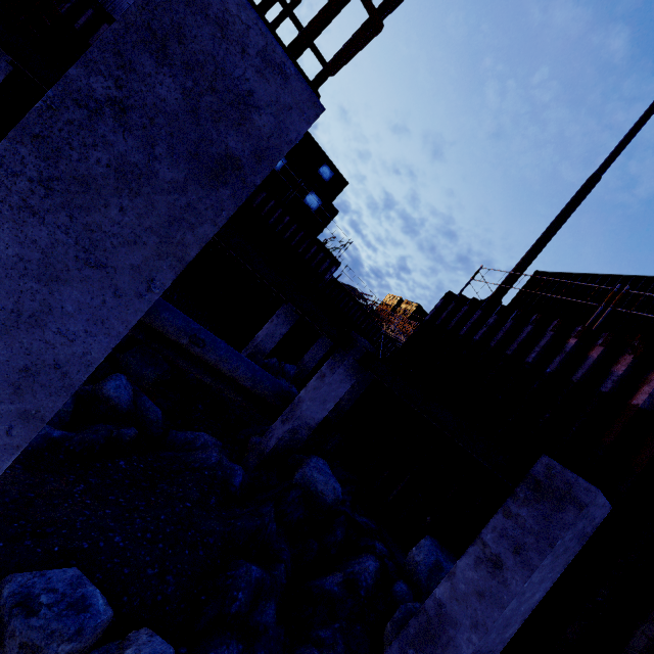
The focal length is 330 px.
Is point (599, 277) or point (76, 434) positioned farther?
point (599, 277)

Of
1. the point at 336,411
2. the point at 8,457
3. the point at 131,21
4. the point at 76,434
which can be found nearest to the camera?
the point at 131,21

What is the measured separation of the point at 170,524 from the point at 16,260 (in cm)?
488

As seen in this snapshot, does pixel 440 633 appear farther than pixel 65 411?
No

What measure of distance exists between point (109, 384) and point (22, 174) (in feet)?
23.8

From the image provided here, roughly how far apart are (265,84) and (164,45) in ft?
1.09

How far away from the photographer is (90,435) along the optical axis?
227 inches

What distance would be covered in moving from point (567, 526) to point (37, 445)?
7296 millimetres

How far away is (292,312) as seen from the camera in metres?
12.3

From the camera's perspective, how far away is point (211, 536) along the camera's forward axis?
16.0 ft

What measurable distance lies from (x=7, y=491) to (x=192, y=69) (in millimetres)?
5576

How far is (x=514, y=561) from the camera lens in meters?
3.54

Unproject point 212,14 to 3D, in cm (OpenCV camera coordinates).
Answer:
(-38, -103, 108)

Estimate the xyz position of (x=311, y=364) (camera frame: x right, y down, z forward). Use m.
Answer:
(-0.92, 2.17, 19.05)

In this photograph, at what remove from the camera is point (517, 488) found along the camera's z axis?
3920 mm

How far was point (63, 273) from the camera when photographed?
1124mm

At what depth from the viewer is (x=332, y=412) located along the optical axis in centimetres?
1470

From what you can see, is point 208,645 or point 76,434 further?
point 76,434

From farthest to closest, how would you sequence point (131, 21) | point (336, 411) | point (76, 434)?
point (336, 411)
point (76, 434)
point (131, 21)

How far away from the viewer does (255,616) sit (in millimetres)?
4176

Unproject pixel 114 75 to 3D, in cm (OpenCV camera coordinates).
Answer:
(-67, -79, 103)

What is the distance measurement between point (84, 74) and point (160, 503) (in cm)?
566

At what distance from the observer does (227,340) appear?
15992 millimetres
